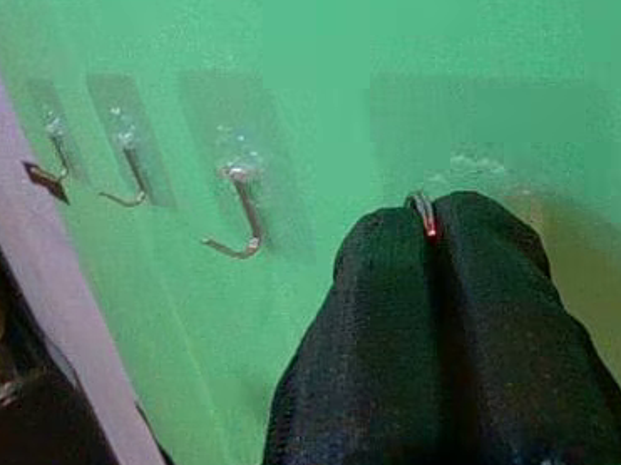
As seen in the photo, which lies farther from the camera: the surface at x=240, y=131 or the surface at x=497, y=134?
the surface at x=240, y=131
Please tell me the depth of the surface at x=593, y=260 as seen from the camera.
10.4 centimeters
Who is nearer to the camera, the surface at x=466, y=301 or the surface at x=12, y=337?
the surface at x=466, y=301
What distance separates the surface at x=270, y=72 from the camera?
15.6 centimeters
How much is the distance from the surface at x=466, y=301 to the surface at x=497, y=134?
4.3 centimeters
Could you estimate how far the surface at x=293, y=199 is from the camera?
17.5 centimeters
If I drew a straight line from the surface at x=240, y=131 to the surface at x=293, y=199, how long would it be?
2.5 centimeters
Checking: how far is the surface at x=12, y=337 from the surface at x=593, y=260?
85.3 centimeters
